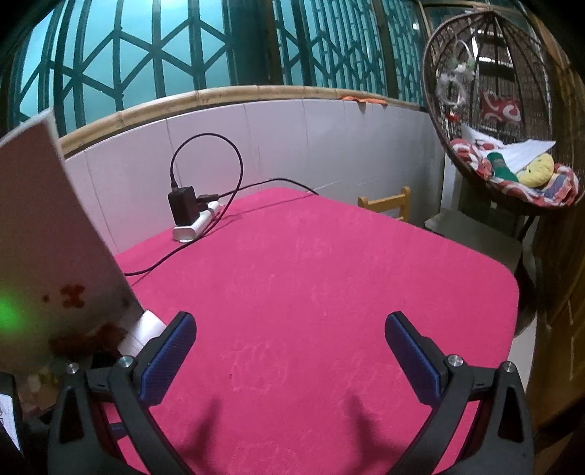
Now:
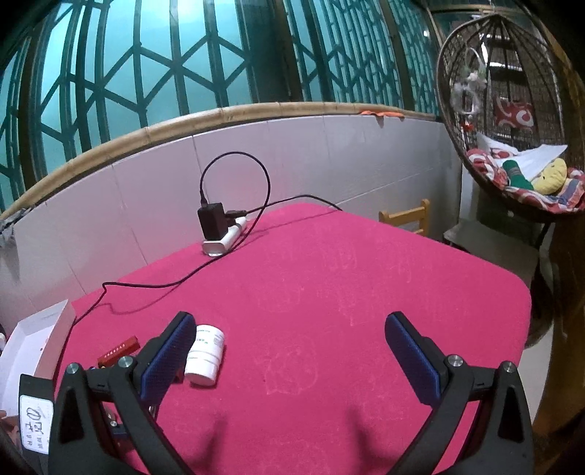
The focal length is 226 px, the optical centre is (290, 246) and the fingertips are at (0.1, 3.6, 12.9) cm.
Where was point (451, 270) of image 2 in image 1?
[434, 259]
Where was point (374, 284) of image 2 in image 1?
[351, 273]
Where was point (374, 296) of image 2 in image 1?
[351, 286]
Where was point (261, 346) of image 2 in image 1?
[230, 338]
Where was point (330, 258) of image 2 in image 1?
[305, 245]
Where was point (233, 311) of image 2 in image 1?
[202, 301]
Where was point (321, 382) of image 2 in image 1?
[292, 378]
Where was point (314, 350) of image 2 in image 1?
[285, 343]
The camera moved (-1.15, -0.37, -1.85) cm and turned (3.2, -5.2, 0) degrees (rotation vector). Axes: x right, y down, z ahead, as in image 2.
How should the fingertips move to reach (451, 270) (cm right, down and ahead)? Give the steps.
In image 1: (434, 259)
Lens distortion: too large to triangulate
Estimated depth ≈ 26.2 cm
Right of the camera ≈ 23.1 cm
Down from the camera ≈ 3.4 cm
Offset = (right, down, depth) − fingertips = (23.1, 3.4, 26.2) − (0.1, 3.6, 12.9) = (23.0, -0.2, 13.3) cm
Between the fingers? no
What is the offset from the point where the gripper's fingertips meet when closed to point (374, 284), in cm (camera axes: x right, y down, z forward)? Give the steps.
In image 1: (351, 273)
Lens distortion: small
With the camera's turn undone = (351, 273) rotated by (-3.2, 5.2, 0) degrees = (374, 287)
Parallax in y = 287 − 284 = 3 px, too small to triangulate
Estimated depth ≈ 28.4 cm
Right of the camera ≈ 11.3 cm
Down from the camera ≈ 5.0 cm
Offset = (right, down, depth) − fingertips = (11.3, 5.0, 28.4) − (0.1, 3.6, 12.9) = (11.2, 1.4, 15.5) cm
Between the fingers? no
